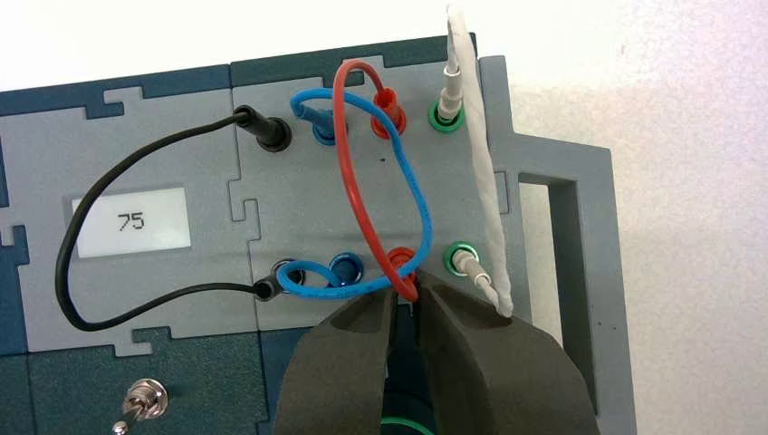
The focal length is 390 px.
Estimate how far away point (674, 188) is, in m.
0.231
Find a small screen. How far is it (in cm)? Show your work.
Position in the image: (132, 222)
Edges: (128, 193), (134, 252)
Size in pixels = √((134 − 128)² + (252 − 193)²) = 59 px
Physical size ≈ 2.5 cm
Distance from the camera = focal length × physical size / size in pixels = 390 × 2.5 / 59 = 16.5 cm
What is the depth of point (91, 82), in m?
0.162
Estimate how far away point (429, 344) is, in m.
0.118
